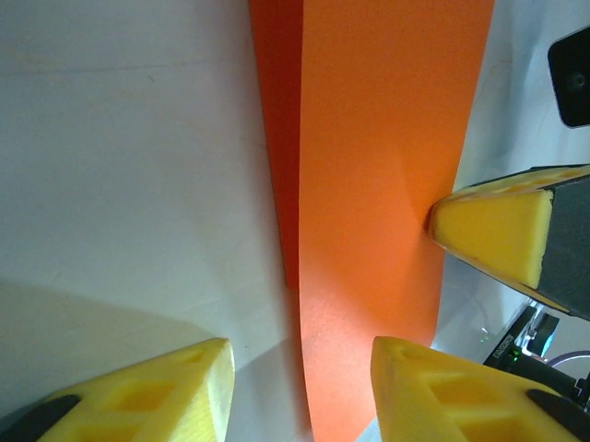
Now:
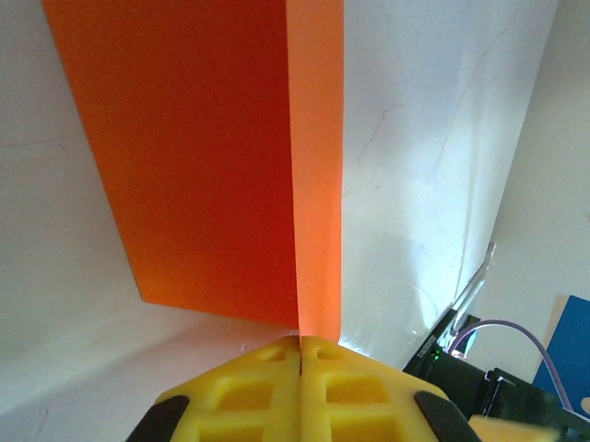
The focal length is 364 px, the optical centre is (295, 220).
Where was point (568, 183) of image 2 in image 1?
out of view
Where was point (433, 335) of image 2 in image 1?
[510, 334]
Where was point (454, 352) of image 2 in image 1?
[533, 354]
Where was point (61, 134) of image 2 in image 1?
[143, 62]
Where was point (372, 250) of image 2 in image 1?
hidden
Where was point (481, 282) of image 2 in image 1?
hidden
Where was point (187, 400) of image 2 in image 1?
on the gripper
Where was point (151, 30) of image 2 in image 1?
out of view
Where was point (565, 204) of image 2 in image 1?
out of view
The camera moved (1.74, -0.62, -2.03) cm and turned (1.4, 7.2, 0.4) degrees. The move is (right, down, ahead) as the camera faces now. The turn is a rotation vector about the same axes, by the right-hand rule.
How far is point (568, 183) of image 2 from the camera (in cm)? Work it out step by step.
Same point in image 1: out of view, so can't triangulate
Depth ≈ 53.1 cm
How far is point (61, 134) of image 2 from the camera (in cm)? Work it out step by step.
Same point in image 1: (143, 62)
Lens distortion: small
With the camera's turn undone = (143, 62) rotated by (-1.4, -7.2, -0.4) degrees = (87, 64)
Parallax in y = 64 - 134 = -70 px
Pixels from centre = 64 - 220 = -156 px
Depth = (focal length × move down - pixels from centre × move ahead) / parallax = (364 × (-0.62) - (-156) × (-2.03)) / (-70) = (-225.68 - 316.68) / (-70) = -542.36 / (-70) = 7.7 cm
